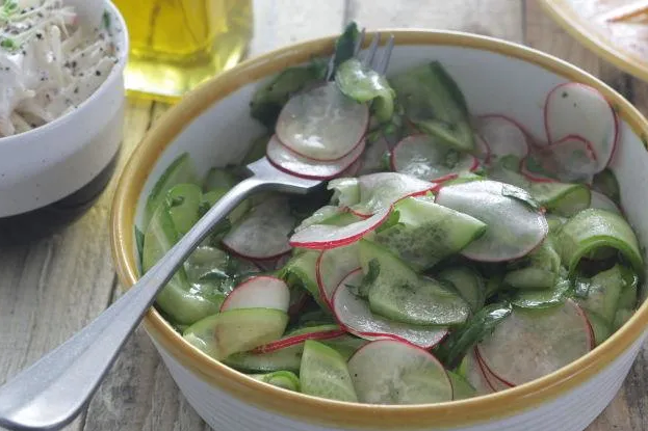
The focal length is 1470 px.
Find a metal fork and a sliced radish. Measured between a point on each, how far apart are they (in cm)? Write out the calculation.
Metal fork: pixel (113, 326), depth ≈ 43.3 cm
Sliced radish: pixel (537, 343), depth ≈ 46.4 cm
Offset in the image plane ≈ 12.8 cm
Depth offset = 46.4 − 43.3 = 3.1 cm
Straight-line distance = √(offset in the image plane² + depth offset²) = √(12.8² + 3.1²) = 13.2 cm
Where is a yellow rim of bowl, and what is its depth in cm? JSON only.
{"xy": [382, 411], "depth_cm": 41.6}
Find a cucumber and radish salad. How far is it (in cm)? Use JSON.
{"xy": [404, 241], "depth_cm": 47.5}
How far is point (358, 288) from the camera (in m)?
0.471
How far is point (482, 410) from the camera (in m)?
0.420
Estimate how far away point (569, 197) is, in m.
0.518
